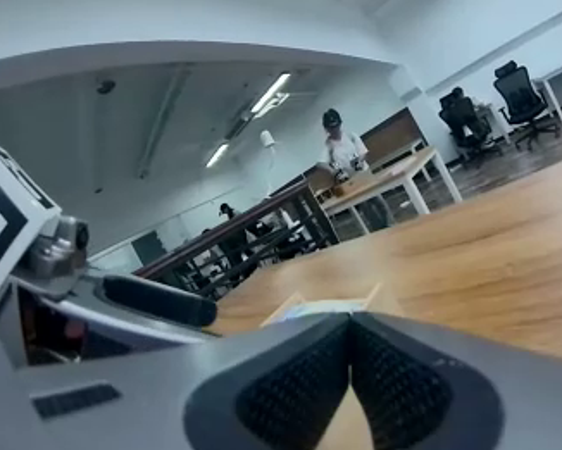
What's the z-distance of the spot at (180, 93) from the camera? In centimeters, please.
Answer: 398.6 cm
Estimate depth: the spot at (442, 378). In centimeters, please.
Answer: 6.2 cm
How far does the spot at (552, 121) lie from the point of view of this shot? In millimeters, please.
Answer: 2346 mm
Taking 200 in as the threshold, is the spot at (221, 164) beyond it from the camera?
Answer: yes
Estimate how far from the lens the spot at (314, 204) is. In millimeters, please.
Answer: 1803 mm
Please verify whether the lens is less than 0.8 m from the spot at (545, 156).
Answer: no
